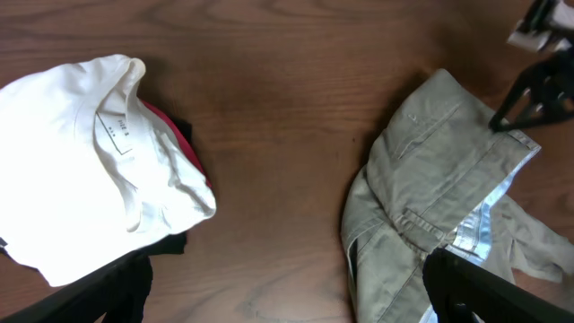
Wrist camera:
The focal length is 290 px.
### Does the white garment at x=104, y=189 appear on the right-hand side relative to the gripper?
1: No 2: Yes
1

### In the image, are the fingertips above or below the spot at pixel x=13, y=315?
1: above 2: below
1

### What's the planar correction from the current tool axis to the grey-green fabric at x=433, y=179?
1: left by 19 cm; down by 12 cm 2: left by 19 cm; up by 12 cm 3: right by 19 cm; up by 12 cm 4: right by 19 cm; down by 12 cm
4

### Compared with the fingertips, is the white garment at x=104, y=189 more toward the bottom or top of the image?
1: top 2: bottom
1

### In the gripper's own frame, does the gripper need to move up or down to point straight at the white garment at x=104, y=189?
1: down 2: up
1

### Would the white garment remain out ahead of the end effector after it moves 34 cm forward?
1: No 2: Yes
1

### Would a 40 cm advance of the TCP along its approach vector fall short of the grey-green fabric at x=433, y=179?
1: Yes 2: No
2

